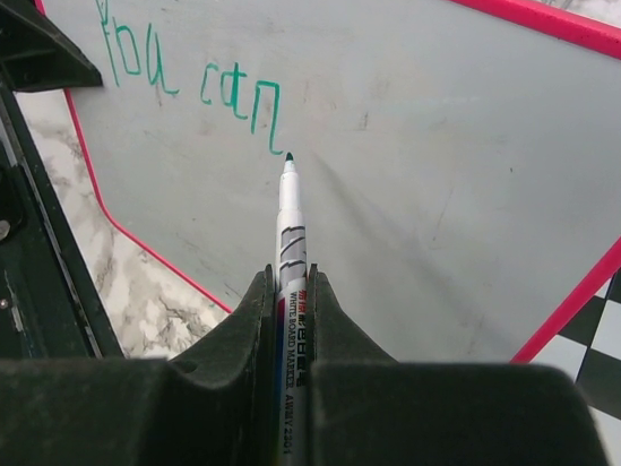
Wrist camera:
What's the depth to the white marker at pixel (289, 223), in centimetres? I'd say 14.8 cm.
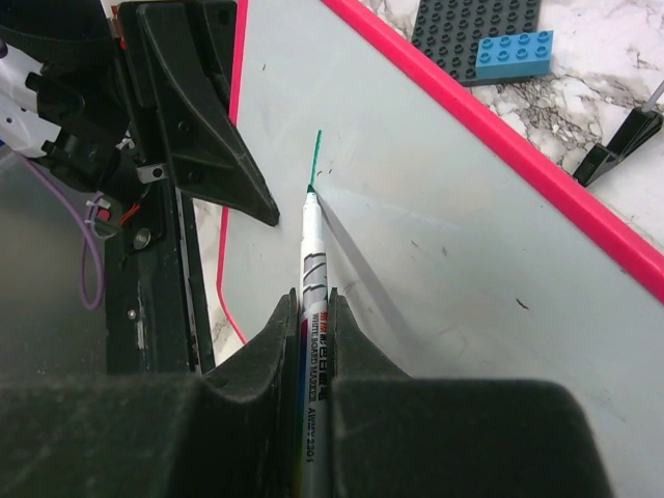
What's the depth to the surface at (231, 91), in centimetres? I'd say 20.0 cm.
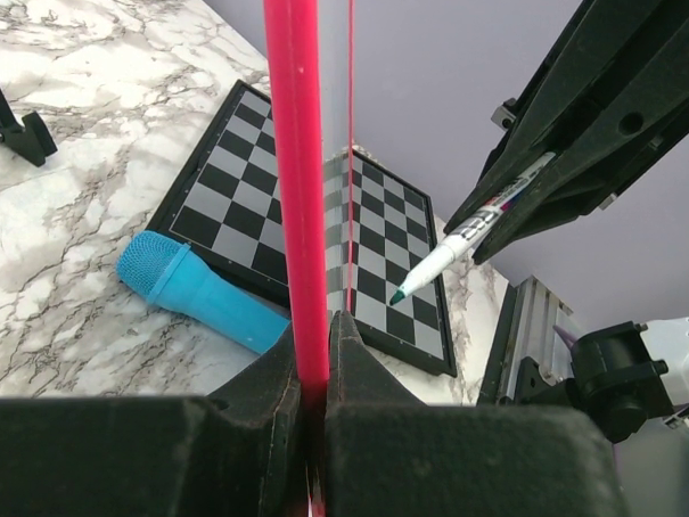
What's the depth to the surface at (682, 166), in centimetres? I'd say 58.0 cm.
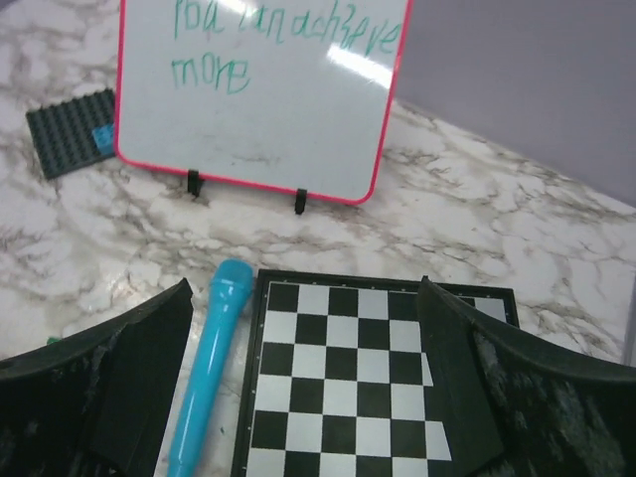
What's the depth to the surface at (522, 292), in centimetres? I'd say 50.9 cm.
